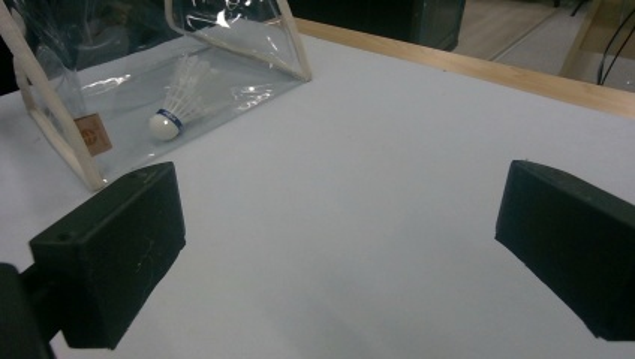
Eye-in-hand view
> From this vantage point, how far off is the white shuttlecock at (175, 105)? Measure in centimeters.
About 30.5cm from the camera.
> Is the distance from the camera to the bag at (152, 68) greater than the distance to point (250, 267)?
yes
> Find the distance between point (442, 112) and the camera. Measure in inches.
Looks like 12.3in.
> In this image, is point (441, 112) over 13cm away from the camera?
yes
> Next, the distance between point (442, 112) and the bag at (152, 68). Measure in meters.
approx 0.382m
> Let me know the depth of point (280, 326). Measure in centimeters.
17.4cm.
